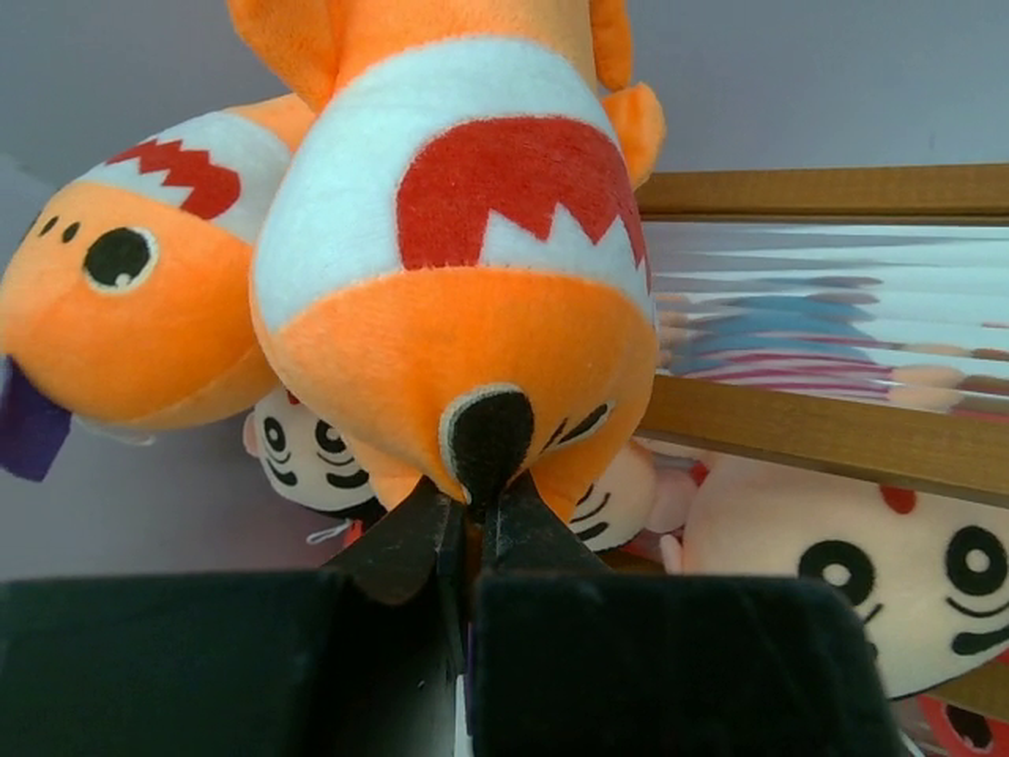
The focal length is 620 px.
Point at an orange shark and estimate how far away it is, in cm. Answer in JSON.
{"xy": [453, 303], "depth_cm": 9.7}
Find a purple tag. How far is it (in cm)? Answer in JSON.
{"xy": [33, 425], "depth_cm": 19.6}
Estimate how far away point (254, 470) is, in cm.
44.2
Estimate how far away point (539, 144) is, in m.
0.108
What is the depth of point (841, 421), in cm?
16.9
